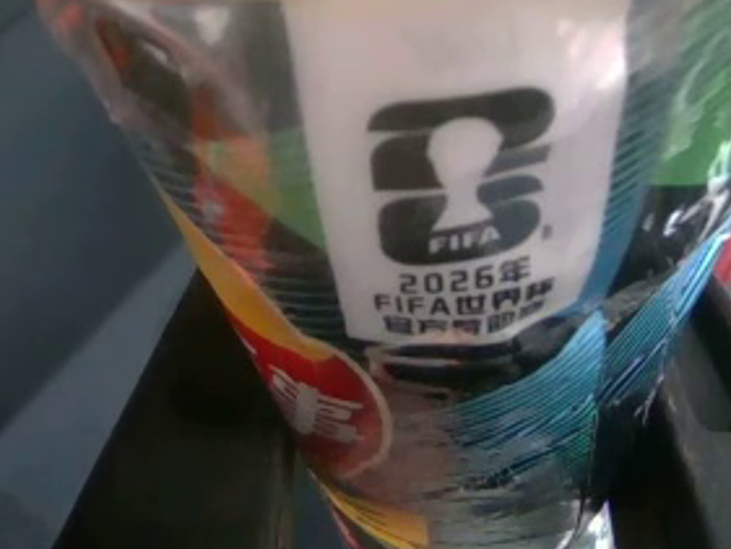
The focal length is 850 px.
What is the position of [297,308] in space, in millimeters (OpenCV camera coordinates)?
(-5, 2, 60)

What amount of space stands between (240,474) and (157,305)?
0.247 meters

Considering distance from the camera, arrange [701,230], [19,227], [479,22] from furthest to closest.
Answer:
[19,227] → [701,230] → [479,22]

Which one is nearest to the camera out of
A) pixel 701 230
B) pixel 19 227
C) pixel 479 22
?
pixel 479 22

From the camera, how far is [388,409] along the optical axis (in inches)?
2.66

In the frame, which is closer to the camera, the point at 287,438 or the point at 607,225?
the point at 607,225

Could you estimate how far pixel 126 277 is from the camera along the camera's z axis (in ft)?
1.041

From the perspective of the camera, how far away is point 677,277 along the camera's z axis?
62mm

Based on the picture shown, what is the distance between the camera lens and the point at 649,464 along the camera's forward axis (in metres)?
0.079

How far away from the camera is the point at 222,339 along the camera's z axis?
86 mm

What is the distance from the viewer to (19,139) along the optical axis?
35.3cm

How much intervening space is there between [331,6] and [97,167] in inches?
12.72

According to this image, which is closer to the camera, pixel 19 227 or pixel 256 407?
pixel 256 407

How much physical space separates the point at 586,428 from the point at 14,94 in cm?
35.0

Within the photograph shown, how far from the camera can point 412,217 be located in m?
0.050

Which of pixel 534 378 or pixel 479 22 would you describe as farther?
pixel 534 378

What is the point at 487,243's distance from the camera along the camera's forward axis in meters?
0.052

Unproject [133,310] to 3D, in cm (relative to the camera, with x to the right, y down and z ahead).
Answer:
(-8.3, 1.3, 31.0)

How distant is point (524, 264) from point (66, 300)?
28.7 centimetres

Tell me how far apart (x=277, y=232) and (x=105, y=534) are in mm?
30

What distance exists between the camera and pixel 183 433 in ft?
0.249

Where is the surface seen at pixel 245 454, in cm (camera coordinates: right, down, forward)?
(-1.0, 1.5, 7.4)
